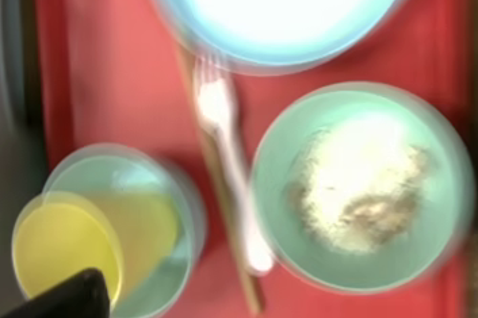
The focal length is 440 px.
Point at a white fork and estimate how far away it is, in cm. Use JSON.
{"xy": [214, 91], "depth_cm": 30.8}
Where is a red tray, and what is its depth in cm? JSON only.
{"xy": [113, 85], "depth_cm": 33.5}
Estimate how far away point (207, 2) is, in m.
0.308
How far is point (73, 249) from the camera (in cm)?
25.1
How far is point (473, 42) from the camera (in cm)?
27.2
